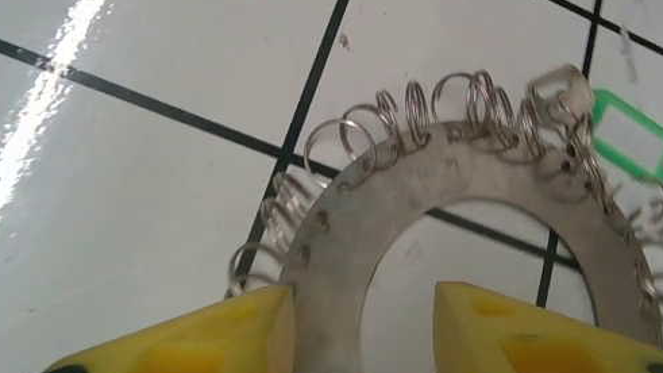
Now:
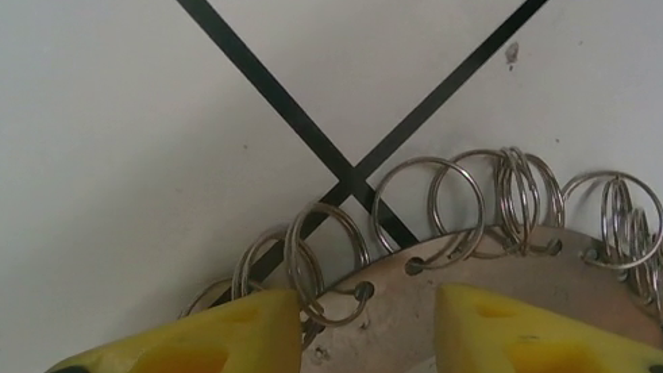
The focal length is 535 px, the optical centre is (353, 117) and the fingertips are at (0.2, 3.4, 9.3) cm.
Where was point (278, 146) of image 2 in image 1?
[231, 156]
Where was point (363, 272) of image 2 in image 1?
[316, 206]
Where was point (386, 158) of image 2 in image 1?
[299, 134]
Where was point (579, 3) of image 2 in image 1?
out of view
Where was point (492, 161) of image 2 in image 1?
[367, 107]
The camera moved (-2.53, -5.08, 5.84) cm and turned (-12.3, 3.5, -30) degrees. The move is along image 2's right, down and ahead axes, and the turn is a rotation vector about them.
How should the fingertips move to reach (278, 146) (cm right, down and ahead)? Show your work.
Match in image 1: (231, 156)
Lens distortion: small
Without the rotation = (231, 156) rotated by (12.3, -3.5, 30) degrees = (221, -32)
Parallax in y = -32 − 146 = -178 px
Pixels from centre = -32 − 117 = -149 px
Depth = (focal length × move down − pixels from centre × move ahead) ÷ parallax = (535 × (-5.08) − (-149) × 5.84) ÷ (-178) = (-2717.8 − (-870.16)) ÷ (-178) = -1847.64 ÷ (-178) = 10.4 cm
Right of the camera = (x − centre x) × depth ÷ focal length = (278 − 353) × 10.4 ÷ 535 = -1.5 cm
Down from the camera = (y − centre y) × depth ÷ focal length = (146 − 117) × 10.4 ÷ 535 = 0.6 cm
From the fingertips = (right, down, depth) − fingertips = (-1.5, 0.6, 10.4) − (0.2, 3.4, 9.3) = (-1.7, -2.8, 1.1) cm
Would closing now pinch that exact spot? no
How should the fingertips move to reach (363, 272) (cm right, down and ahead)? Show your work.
Match in image 1: (316, 206)
Lens distortion: small
Without the rotation = (316, 206) rotated by (12.3, -3.5, 30) degrees = (275, 57)
Parallax in y = 57 − 272 = -215 px
Pixels from centre = 57 − 117 = -60 px
Depth = (focal length × move down − pixels from centre × move ahead) ÷ parallax = (535 × (-5.08) − (-60) × 5.84) ÷ (-215) = (-2717.8 − (-350.4)) ÷ (-215) = -2367.4 ÷ (-215) = 11.0 cm
Right of the camera = (x − centre x) × depth ÷ focal length = (363 − 353) × 11.0 ÷ 535 = 0.2 cm
Down from the camera = (y − centre y) × depth ÷ focal length = (272 − 117) × 11.0 ÷ 535 = 3.2 cm
From the fingertips = (right, down, depth) − fingertips = (0.2, 3.2, 11.0) − (0.2, 3.4, 9.3) = (0.0, -0.2, 1.7) cm
Would closing now pinch that exact spot? no
